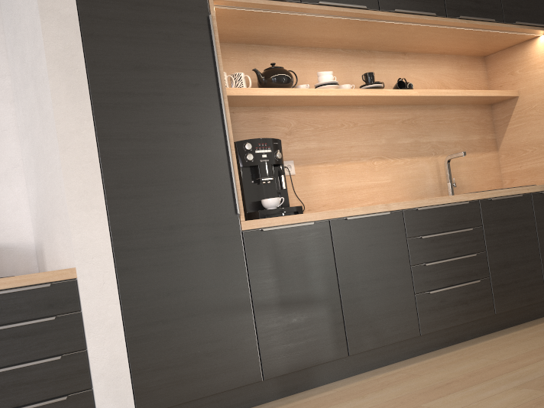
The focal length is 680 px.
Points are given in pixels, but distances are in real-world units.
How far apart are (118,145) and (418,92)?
216 cm

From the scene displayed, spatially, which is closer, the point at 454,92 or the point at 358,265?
the point at 358,265

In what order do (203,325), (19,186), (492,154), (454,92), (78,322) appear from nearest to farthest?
(78,322)
(203,325)
(19,186)
(454,92)
(492,154)

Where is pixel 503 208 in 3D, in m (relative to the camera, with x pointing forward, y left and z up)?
(4.07, -1.42, -0.03)

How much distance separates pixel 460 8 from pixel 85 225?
2616 millimetres

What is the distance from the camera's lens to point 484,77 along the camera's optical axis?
16.4 feet

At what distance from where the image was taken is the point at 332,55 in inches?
168

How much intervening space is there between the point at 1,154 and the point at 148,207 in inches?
31.8

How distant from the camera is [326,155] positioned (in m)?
4.15

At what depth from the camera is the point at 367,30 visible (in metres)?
3.97

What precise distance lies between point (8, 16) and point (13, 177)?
72 centimetres

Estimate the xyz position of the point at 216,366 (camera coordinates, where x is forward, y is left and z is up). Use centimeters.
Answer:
(296, 24, -71)

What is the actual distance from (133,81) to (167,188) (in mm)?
468

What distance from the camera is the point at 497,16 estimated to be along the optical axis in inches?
167

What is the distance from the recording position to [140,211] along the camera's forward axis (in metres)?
2.86

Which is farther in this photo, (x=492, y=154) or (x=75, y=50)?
(x=492, y=154)

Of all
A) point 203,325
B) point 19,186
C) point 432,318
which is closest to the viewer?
point 203,325

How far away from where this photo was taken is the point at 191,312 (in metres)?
2.92

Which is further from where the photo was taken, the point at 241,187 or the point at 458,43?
the point at 458,43

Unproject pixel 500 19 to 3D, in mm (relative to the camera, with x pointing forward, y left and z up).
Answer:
(4253, -1443, 1168)

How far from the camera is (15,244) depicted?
3.17 metres

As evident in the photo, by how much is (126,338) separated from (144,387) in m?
0.22

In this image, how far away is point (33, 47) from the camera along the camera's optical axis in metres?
2.87
